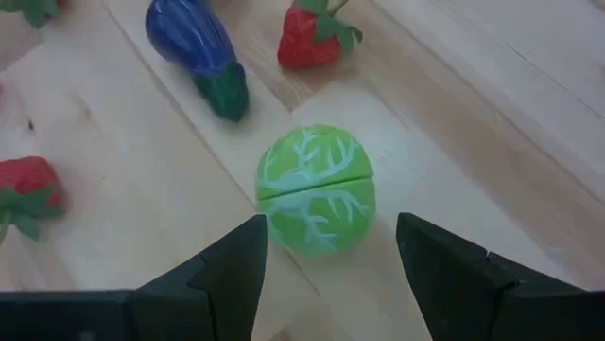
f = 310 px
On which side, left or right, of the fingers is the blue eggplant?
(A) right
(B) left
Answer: B
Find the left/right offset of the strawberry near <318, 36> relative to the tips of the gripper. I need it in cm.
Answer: left by 0.4 centimetres
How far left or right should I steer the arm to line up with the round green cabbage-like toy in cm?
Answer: left by 0.6 centimetres
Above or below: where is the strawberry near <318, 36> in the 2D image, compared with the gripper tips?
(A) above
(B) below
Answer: A
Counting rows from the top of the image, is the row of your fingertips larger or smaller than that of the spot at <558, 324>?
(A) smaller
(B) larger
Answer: A
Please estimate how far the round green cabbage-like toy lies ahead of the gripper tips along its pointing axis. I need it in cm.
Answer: 0.5 centimetres
